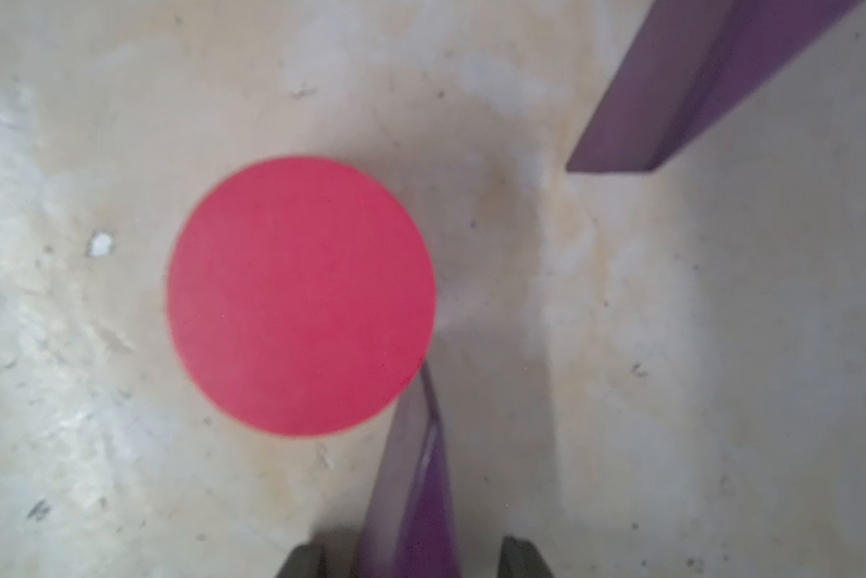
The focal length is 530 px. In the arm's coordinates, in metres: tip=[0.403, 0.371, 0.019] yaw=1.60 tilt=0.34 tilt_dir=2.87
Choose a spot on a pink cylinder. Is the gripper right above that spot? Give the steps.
Pink cylinder: at (300, 296)
Spot straight below the gripper: (422, 555)
Gap right in the picture: about -0.017 m
Gap up in the picture: about 0.052 m
Picture right, in the arm's axes = (cos(yaw), sin(yaw)) = (cos(1.60), sin(1.60)) = (-0.029, 1.000)
Picture up, in the arm's axes = (-sin(yaw), cos(yaw)) = (-1.000, -0.029)
Move = gap right * picture right + gap up * picture up = -0.017 * (-0.029, 1.000) + 0.052 * (-1.000, -0.029) = (-0.052, -0.019) m
New position = tip + move = (0.403, 0.371) + (-0.052, -0.019) = (0.351, 0.352) m
Length of the move = sqrt((-0.052)^2 + (-0.019)^2) = 0.055 m
Lined up (within 0.02 m)? 0.055 >= 0.02, so no
